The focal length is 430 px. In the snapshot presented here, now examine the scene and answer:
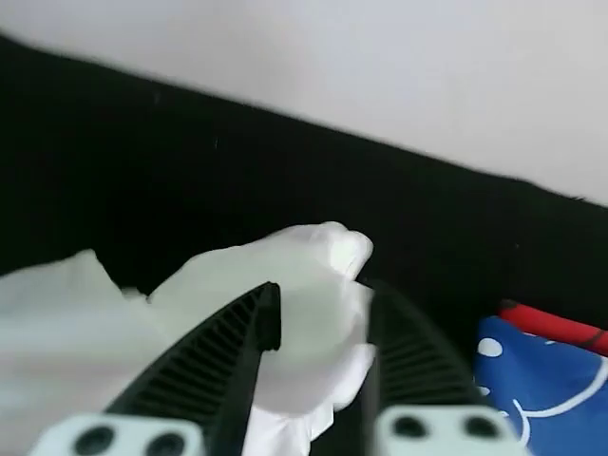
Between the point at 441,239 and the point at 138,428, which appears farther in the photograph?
the point at 441,239

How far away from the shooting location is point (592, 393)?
206 millimetres

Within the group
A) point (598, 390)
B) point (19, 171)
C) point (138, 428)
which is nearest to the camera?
point (138, 428)

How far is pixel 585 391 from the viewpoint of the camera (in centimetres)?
20.7

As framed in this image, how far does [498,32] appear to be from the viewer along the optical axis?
0.941ft

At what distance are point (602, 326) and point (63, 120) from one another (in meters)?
0.387

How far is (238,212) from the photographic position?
290 millimetres

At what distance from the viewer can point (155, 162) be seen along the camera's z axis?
0.300 m

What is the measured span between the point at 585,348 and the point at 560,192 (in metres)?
0.120

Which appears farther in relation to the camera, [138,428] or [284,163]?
[284,163]

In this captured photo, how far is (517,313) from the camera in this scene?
0.261 metres

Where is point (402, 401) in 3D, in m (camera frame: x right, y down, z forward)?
(0.020, 0.035, 0.084)

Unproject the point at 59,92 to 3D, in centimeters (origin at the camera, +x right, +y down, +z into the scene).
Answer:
(-17.4, -9.3, 31.4)

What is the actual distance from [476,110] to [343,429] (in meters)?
0.229

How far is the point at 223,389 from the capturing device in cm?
9.0

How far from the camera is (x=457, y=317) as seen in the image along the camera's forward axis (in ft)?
0.890

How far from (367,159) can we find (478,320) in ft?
0.431

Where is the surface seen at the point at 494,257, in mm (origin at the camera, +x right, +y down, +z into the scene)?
(131, 24, 289)

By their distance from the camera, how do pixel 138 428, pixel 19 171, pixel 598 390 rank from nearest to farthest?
pixel 138 428 → pixel 598 390 → pixel 19 171

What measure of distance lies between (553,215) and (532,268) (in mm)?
46

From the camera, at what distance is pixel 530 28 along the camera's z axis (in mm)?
281

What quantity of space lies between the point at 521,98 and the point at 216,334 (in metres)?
0.284

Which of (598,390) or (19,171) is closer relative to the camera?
(598,390)
